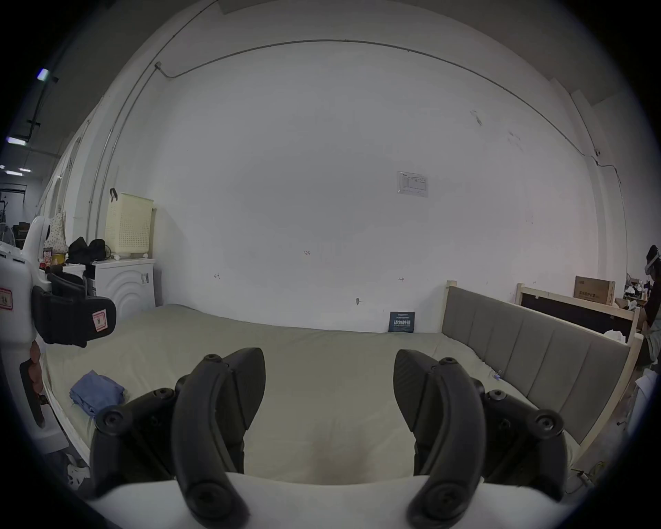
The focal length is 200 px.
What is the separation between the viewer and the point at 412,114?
1114 millimetres

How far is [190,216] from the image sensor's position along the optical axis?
121.8 centimetres

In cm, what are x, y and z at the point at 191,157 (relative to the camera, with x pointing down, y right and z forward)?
(-89.3, -115.2, 119.9)

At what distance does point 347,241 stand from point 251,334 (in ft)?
2.551

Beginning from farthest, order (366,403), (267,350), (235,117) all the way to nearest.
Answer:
(235,117) → (267,350) → (366,403)

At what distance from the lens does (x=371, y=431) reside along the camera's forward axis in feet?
1.270

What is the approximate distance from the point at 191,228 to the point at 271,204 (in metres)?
0.676

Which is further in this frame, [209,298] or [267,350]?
[209,298]

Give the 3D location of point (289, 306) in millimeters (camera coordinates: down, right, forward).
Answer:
(261, -264, 1211)

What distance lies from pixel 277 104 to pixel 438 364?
69.36 inches

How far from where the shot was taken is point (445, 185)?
1143 millimetres

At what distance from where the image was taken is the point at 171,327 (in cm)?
81.9

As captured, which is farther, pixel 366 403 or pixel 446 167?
pixel 446 167

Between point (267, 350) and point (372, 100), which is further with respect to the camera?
point (372, 100)

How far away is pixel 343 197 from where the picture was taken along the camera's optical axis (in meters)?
1.177

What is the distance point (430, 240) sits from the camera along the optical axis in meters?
1.170

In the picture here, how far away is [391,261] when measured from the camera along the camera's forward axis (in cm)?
118.6

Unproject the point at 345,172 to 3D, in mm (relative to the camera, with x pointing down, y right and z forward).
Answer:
(-595, 94, 1168)

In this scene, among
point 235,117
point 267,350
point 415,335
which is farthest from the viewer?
point 235,117

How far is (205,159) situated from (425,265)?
181.1 cm

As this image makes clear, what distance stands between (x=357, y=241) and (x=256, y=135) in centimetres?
107.7

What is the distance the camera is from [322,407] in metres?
0.483

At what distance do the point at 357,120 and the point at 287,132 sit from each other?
1.668ft
